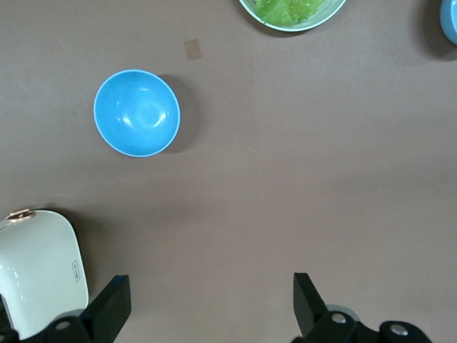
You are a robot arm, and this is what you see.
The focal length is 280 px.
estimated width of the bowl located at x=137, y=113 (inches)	5.3
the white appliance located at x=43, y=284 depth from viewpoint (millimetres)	433
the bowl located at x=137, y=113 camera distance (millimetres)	481
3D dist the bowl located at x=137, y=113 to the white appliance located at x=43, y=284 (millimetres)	312
